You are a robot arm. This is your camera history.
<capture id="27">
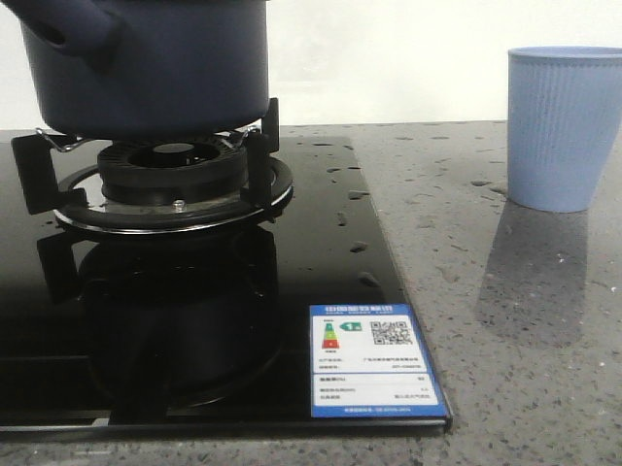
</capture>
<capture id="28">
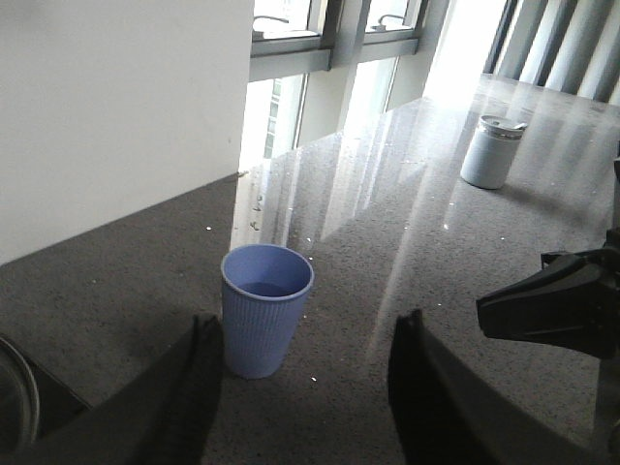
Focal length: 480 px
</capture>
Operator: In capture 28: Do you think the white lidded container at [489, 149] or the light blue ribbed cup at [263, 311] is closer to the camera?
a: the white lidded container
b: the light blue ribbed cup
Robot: b
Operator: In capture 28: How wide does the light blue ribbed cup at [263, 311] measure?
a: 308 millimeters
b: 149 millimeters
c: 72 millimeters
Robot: c
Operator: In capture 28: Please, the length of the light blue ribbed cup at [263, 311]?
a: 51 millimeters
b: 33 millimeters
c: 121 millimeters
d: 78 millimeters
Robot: c
